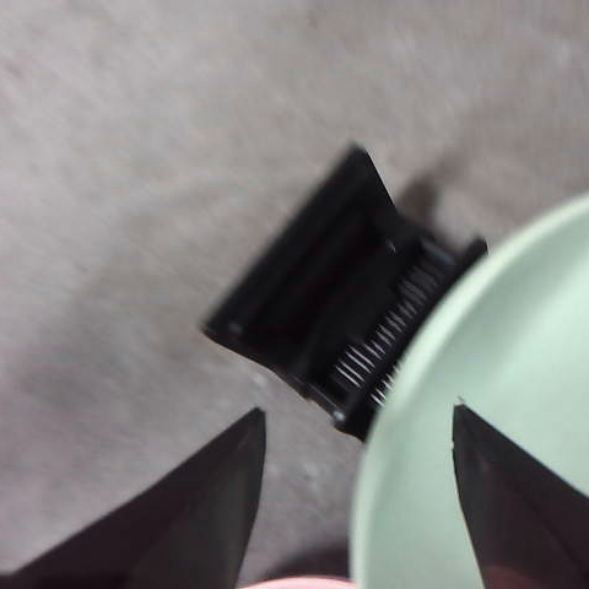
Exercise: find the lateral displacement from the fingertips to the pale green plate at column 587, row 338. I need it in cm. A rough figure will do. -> 8 cm right
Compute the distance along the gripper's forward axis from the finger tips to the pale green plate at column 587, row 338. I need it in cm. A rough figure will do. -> 8 cm
